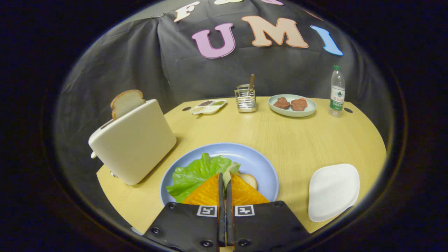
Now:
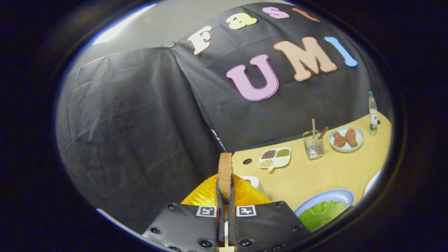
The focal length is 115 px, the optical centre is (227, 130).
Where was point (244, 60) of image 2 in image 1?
[211, 26]
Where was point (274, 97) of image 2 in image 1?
[230, 57]
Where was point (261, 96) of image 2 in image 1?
[217, 55]
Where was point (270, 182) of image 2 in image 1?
[190, 126]
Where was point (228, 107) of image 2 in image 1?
[185, 63]
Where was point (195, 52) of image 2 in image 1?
[175, 20]
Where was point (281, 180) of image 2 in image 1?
[200, 124]
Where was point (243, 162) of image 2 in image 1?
[183, 109]
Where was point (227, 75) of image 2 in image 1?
[193, 36]
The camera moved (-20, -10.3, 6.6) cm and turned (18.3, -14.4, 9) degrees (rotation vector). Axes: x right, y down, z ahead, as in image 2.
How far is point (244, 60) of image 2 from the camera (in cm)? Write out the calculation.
In image 1: (211, 26)
Lens distortion: too large to triangulate
Estimated depth ≈ 65.9 cm
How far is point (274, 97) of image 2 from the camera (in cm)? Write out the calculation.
In image 1: (230, 57)
Lens distortion: too large to triangulate
Estimated depth ≈ 68.2 cm
